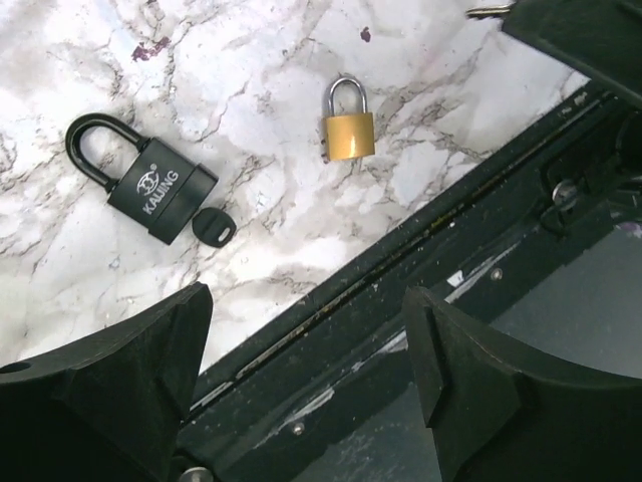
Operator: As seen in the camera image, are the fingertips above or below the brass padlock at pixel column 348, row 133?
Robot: below
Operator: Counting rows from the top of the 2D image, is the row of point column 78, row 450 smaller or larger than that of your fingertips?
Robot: larger
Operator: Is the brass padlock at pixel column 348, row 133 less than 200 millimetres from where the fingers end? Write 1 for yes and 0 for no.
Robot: 1
